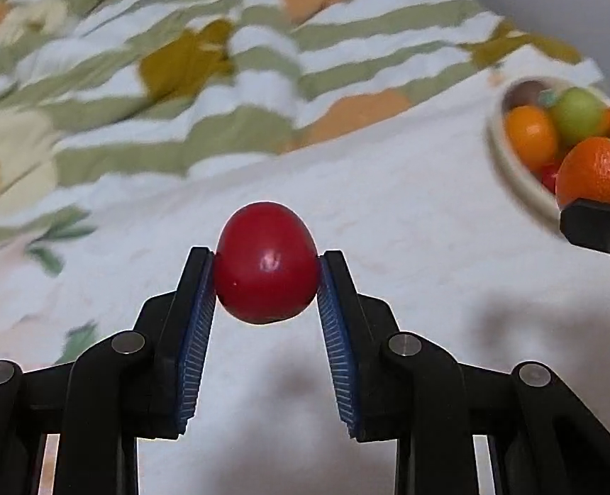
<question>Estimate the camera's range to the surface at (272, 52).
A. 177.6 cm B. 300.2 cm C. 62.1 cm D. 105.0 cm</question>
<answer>C. 62.1 cm</answer>
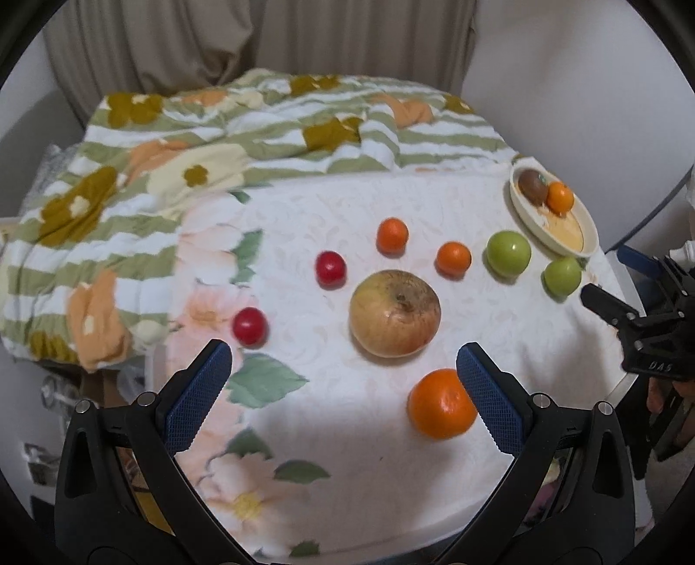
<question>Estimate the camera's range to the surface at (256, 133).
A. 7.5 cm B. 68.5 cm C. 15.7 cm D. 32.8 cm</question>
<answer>B. 68.5 cm</answer>
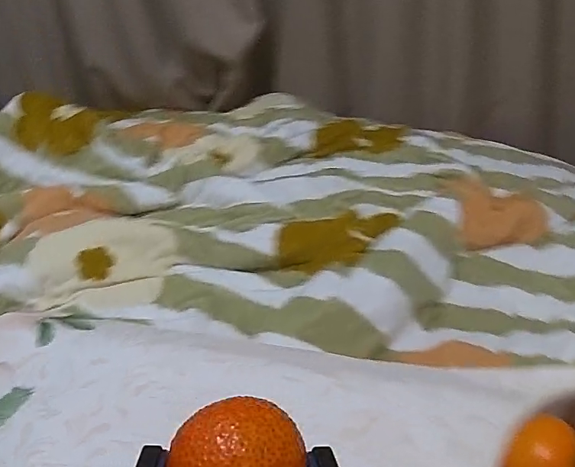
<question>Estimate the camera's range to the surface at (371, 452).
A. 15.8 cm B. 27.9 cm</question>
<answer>B. 27.9 cm</answer>
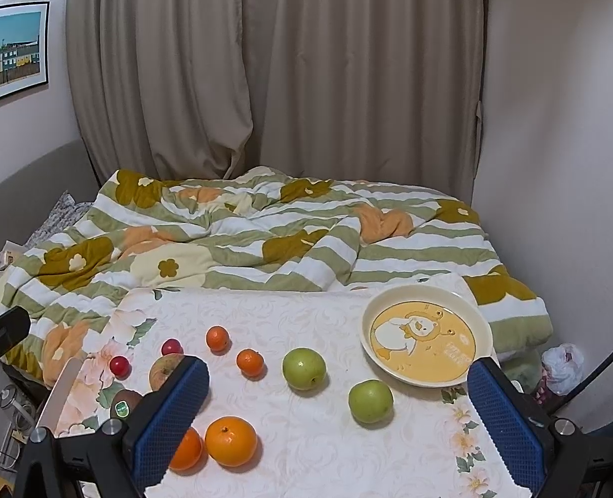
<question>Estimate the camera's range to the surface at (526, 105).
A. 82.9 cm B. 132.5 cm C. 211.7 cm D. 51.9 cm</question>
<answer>A. 82.9 cm</answer>
